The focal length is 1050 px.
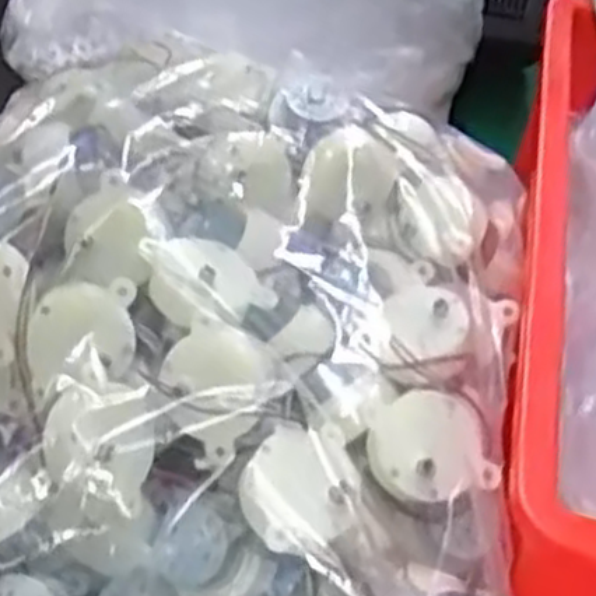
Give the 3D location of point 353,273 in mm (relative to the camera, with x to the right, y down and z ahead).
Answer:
(16, -8, 317)

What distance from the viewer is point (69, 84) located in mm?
377

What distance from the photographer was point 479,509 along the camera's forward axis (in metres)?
0.32

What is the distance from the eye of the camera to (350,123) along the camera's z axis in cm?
37.3

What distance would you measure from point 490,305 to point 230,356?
10.8 cm

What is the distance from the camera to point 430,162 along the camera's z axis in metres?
0.37

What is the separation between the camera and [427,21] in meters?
0.46

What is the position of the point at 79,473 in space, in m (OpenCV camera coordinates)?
(-0.058, 0.047, 0.281)

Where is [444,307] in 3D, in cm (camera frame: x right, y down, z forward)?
(4.6, 0.3, 33.2)

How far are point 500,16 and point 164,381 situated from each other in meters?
0.29

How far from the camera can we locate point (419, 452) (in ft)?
1.01

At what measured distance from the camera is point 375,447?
0.31 meters

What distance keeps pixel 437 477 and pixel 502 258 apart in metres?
0.11

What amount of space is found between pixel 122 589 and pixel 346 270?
115 millimetres

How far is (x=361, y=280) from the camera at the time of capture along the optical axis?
12.45 inches

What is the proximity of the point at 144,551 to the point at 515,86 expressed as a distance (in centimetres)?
37.8

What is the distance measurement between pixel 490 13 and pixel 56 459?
0.33 meters

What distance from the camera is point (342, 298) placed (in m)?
0.31
